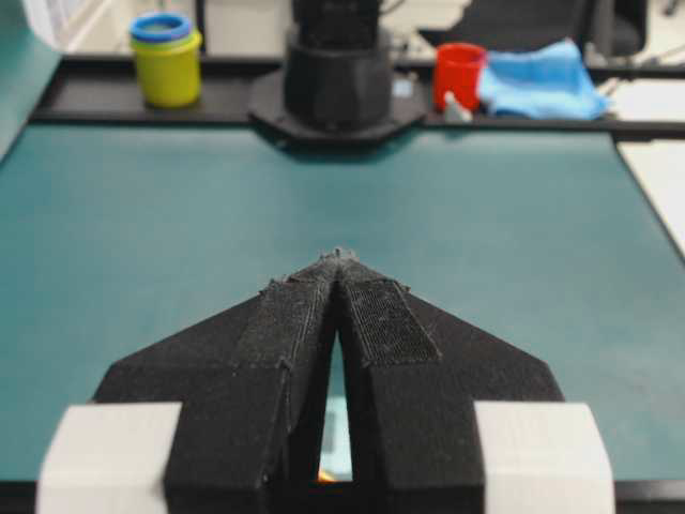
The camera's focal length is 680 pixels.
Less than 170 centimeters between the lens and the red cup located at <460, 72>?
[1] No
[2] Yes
[2] Yes
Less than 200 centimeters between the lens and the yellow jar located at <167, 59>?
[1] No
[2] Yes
[2] Yes
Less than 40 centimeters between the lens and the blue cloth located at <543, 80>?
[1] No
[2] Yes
[1] No
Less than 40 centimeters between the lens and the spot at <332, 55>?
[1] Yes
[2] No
[2] No
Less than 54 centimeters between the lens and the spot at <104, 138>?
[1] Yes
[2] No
[2] No
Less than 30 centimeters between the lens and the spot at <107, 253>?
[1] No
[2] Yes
[1] No
